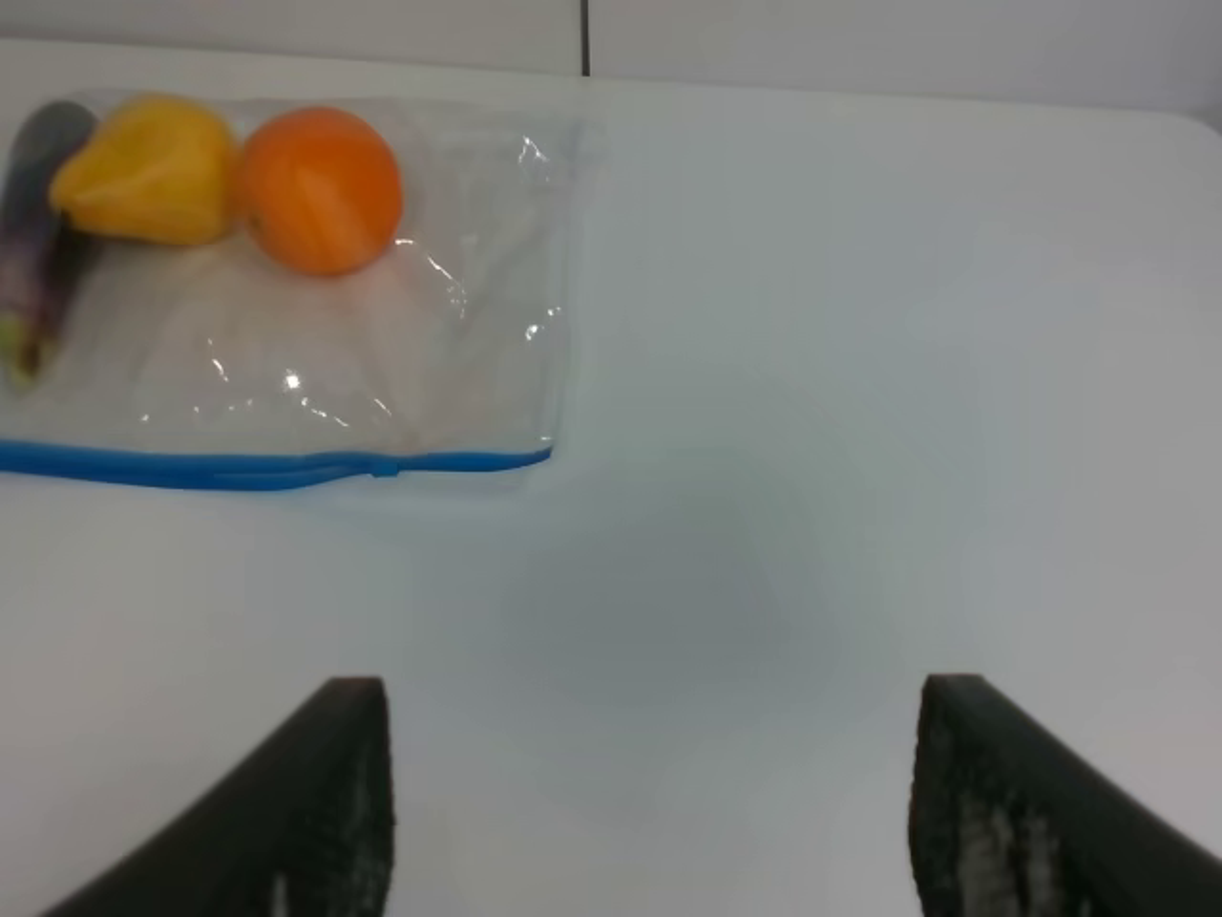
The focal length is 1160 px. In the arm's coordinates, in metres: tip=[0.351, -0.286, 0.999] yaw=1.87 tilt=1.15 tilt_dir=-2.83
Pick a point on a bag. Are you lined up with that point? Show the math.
Bag: pixel (325, 354)
Where the gripper would land if lowered vertically: below the picture
Offset right in the picture ≈ -0.125 m
Offset up in the picture ≈ 0.333 m
Picture right, in the arm's axes = (cos(yaw), sin(yaw)) = (cos(1.87), sin(1.87)) = (-0.295, 0.956)
Picture up, in the arm's axes = (-sin(yaw), cos(yaw)) = (-0.956, -0.295)
Move = offset right × picture right + offset up × picture up = -0.125 × (-0.295, 0.956) + 0.333 × (-0.956, -0.295) = (-0.281, -0.218) m
New position = tip + move = (0.351, -0.286) + (-0.281, -0.218) = (0.070, -0.504) m
Distance to move = √((-0.281)² + (-0.218)²) = 0.356 m
Lined up (within 0.02 m)? 0.356 ≥ 0.02, so no
